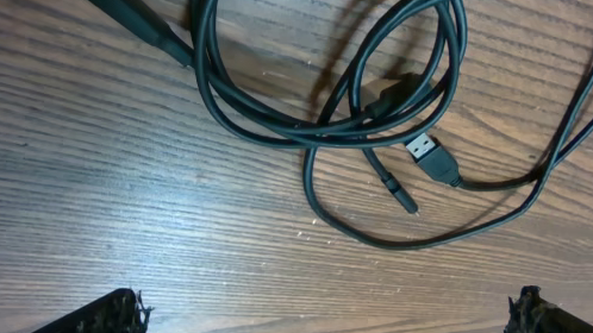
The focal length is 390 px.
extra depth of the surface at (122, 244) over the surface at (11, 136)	37 millimeters.
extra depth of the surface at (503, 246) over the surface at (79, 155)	103 millimeters.
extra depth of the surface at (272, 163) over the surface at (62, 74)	39 millimeters.
